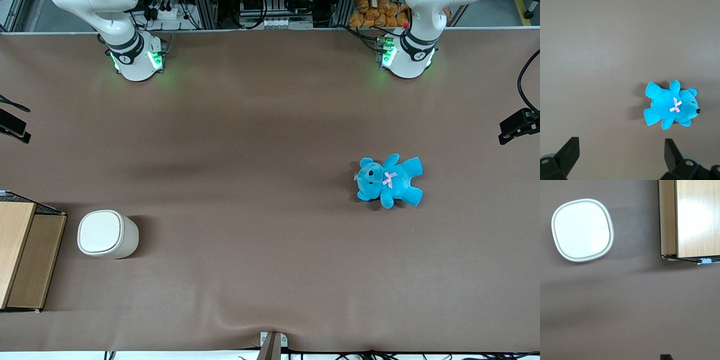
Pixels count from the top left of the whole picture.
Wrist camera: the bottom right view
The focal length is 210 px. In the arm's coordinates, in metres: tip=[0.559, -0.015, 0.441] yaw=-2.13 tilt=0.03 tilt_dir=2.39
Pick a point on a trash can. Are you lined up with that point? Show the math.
Trash can: pixel (583, 231)
Where the gripper would land: (612, 277)
Offset right in the image: about -0.060 m
Offset up in the image: about 0.120 m
Image right, in the arm's axes = (cos(yaw), sin(yaw)) = (cos(-2.13), sin(-2.13)) = (-0.531, -0.848)
Image up, in the arm's axes = (-sin(yaw), cos(yaw)) = (0.848, -0.531)
Move = offset right * image right + offset up * image up = -0.060 * (-0.531, -0.848) + 0.120 * (0.848, -0.531) = (0.134, -0.013) m
Goal = tip + move = (0.559, -0.015) + (0.134, -0.013) = (0.693, -0.028) m
Length of the move = sqrt(0.134^2 + (-0.013)^2) = 0.135 m
Lined up (within 0.02 m)? 0.135 >= 0.02, so no
